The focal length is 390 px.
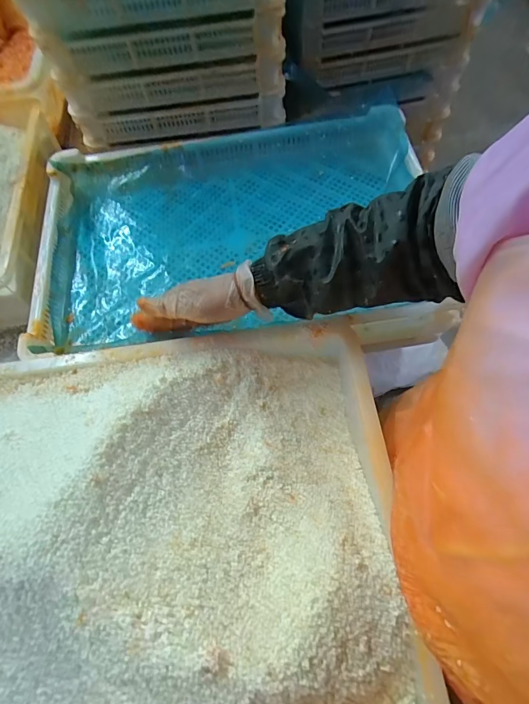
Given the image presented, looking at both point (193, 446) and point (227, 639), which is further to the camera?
point (193, 446)

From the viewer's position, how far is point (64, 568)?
325 mm

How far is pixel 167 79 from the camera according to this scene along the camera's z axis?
2.368ft

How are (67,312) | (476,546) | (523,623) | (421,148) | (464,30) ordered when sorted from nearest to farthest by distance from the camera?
(523,623) < (476,546) < (67,312) < (464,30) < (421,148)

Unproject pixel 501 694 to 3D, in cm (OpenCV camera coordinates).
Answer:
(13.7, 19.8, 22.6)

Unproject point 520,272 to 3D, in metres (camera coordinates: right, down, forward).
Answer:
(0.149, -0.046, 0.228)

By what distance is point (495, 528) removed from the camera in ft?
0.682

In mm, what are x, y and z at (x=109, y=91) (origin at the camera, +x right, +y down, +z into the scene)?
(-298, -501, 751)

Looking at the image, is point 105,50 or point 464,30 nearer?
point 105,50

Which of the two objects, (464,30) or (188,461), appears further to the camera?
(464,30)

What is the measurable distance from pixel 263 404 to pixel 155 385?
0.131 m

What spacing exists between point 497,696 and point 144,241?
664 mm

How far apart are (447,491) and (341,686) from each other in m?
0.213

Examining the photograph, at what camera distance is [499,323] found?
23.4 centimetres

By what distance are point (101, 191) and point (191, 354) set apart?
43.8 cm

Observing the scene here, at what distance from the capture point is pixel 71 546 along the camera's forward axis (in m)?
0.336

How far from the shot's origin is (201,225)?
65.0cm

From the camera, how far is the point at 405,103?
0.896 meters

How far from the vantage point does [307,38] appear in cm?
76.9

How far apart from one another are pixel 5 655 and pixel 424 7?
1.132 metres

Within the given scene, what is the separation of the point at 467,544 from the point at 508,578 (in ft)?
0.088

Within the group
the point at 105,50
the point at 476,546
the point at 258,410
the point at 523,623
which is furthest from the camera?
the point at 105,50

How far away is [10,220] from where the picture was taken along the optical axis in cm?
65.1
